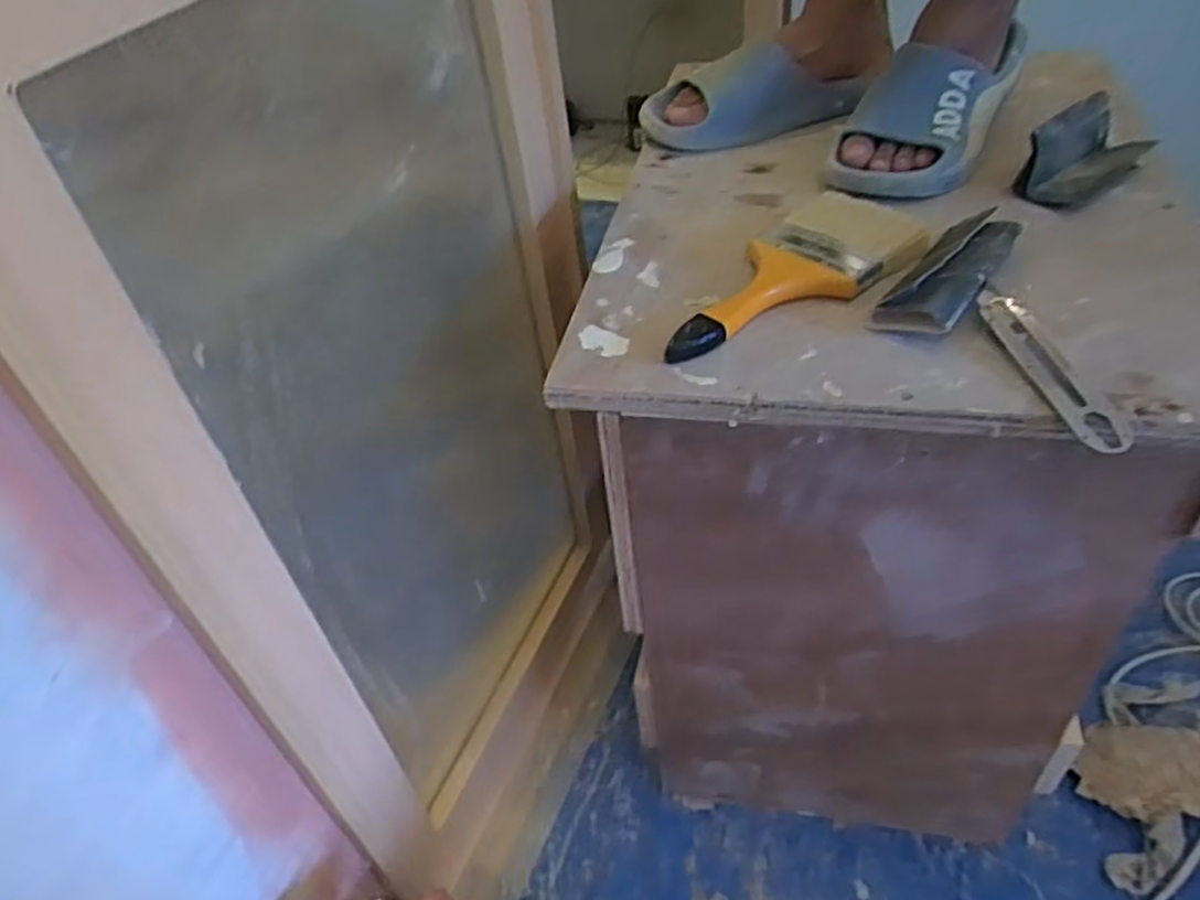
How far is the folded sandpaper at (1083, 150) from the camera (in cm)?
63.6
